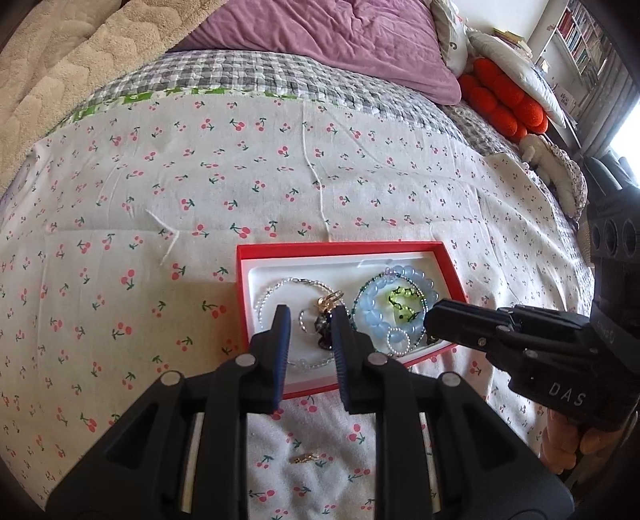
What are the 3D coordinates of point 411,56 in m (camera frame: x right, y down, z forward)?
(0.262, -0.505, 0.445)

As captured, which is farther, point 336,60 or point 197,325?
point 336,60

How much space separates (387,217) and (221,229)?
17.4cm

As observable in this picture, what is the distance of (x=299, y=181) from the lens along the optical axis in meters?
0.239

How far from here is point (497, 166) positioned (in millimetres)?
407

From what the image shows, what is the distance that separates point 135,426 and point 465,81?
42.20 inches

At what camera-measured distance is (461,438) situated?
4.0 centimetres

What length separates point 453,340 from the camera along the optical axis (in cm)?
11.5

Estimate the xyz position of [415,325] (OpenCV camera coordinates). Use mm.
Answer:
(78, 54, 164)

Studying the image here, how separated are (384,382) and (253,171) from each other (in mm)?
215

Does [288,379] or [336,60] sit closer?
[288,379]

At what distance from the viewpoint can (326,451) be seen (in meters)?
0.139

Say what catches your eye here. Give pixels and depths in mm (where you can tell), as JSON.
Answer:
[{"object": "small silver ring", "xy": [305, 320]}, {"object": "red box", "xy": [279, 249], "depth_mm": 155}, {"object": "dark beaded charm", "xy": [326, 326]}, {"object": "cherry-print bedspread", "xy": [119, 199], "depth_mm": 169}]

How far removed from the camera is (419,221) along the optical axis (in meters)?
0.271

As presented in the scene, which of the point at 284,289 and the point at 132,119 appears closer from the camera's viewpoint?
the point at 284,289

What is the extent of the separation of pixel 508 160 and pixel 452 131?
0.148 meters

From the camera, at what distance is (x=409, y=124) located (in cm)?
33.9

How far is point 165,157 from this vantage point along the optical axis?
0.219m
